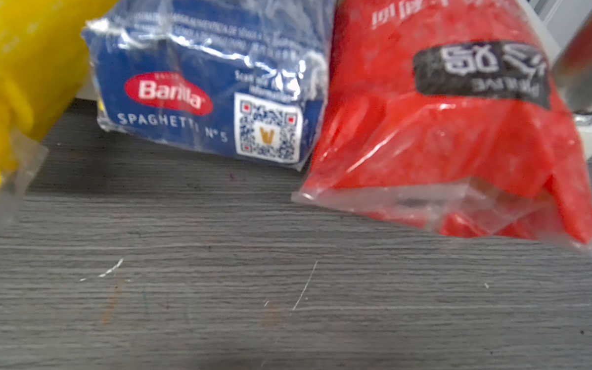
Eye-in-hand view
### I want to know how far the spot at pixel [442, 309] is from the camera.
I'd estimate 15.8 cm.

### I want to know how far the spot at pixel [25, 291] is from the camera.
I'd estimate 13.9 cm.

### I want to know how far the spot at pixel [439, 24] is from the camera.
I'd estimate 10.4 cm.

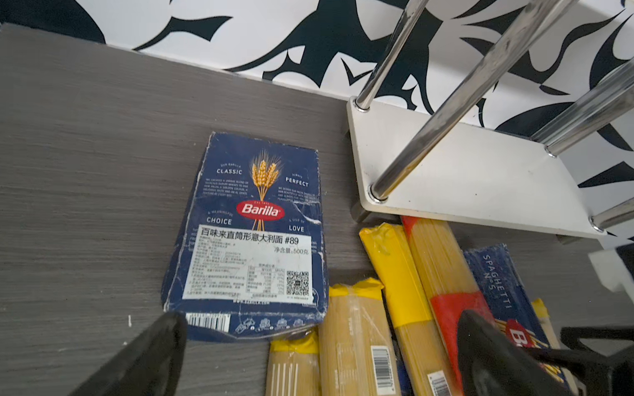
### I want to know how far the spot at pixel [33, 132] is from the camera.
I'd estimate 33.1 cm.

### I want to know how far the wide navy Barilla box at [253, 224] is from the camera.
I'd estimate 29.6 cm.

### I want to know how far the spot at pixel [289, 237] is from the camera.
I'd estimate 30.2 cm.

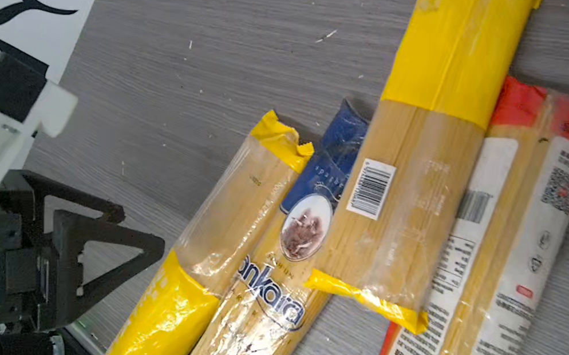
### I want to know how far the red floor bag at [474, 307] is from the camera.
I'd estimate 22.4 cm.

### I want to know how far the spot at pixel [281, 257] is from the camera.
I'd estimate 31.5 cm.

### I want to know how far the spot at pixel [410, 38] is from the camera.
I'd estimate 30.1 cm.

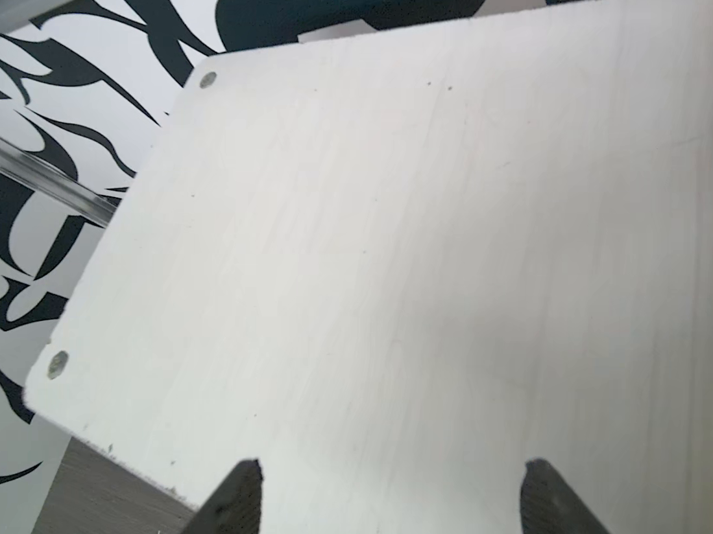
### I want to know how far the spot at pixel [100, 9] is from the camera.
I'd estimate 38.0 cm.

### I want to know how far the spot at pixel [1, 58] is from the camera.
I'd estimate 48.0 cm.

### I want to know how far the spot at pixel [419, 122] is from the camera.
I'd estimate 17.1 cm.

